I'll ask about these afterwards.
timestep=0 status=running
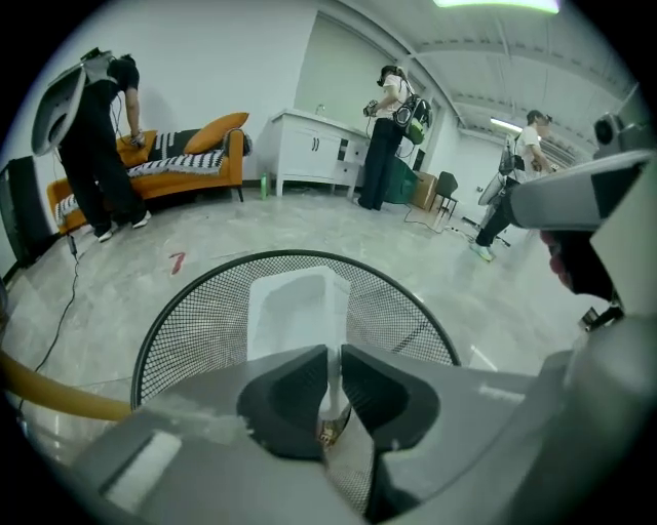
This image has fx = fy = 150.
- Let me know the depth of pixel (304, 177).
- 133 centimeters.
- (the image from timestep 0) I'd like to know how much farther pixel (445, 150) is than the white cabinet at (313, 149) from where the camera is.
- 144 centimeters.
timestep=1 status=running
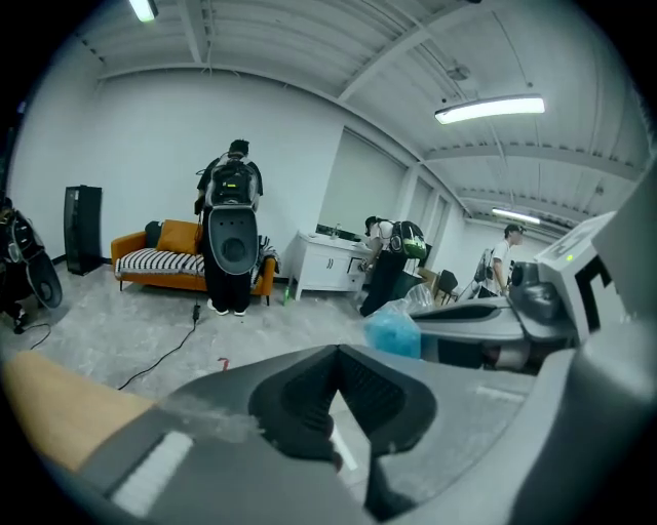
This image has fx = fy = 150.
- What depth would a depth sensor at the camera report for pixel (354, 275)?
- 200 centimeters.
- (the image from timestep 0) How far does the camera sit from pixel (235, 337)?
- 31 centimeters.
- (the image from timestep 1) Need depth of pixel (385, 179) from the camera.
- 230 centimeters.
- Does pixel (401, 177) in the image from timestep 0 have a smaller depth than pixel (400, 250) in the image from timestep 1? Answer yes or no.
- No.
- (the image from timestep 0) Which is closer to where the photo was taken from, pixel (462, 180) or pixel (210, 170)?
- Pixel (210, 170).
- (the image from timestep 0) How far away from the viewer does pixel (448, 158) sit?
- 285 centimeters.
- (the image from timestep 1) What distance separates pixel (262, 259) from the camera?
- 138 centimeters.
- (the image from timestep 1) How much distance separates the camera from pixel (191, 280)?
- 106 centimeters.
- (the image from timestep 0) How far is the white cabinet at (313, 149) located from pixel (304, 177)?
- 28 centimeters.
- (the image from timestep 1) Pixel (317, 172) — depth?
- 178 centimeters.
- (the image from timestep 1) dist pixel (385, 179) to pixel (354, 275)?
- 171 centimeters.
